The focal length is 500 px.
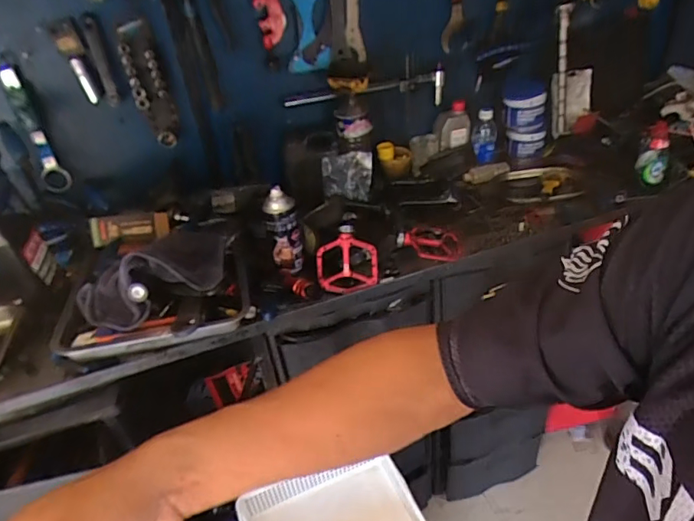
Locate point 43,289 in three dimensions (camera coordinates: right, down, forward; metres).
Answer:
(-0.557, 0.053, 0.909)

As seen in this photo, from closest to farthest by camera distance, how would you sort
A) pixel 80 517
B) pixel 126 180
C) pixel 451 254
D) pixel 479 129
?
pixel 80 517 < pixel 451 254 < pixel 126 180 < pixel 479 129

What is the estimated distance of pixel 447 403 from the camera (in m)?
0.387

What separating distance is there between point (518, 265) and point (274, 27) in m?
0.705

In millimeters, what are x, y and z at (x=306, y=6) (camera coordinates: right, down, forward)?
(-84, -522, 1019)

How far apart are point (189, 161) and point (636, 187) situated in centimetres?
96.1

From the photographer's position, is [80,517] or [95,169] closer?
[80,517]

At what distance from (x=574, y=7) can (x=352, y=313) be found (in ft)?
3.008

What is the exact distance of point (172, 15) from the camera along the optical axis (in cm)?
95.0

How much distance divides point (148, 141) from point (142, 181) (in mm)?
88

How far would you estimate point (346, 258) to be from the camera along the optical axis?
36.56 inches

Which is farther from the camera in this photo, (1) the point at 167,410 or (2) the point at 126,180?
(1) the point at 167,410

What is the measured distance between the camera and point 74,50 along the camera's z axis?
92.6 centimetres

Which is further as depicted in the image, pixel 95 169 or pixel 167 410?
pixel 167 410

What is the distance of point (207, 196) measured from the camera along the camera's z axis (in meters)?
1.126

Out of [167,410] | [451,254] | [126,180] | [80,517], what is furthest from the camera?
[167,410]

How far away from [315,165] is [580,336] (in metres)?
0.925

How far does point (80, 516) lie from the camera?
0.268 metres

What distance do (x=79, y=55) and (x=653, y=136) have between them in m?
1.187

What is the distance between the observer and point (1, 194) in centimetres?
93.9

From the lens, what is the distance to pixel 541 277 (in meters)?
1.028

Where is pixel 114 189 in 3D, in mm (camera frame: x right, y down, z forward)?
(-492, -150, 1048)

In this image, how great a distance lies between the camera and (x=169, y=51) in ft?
3.225
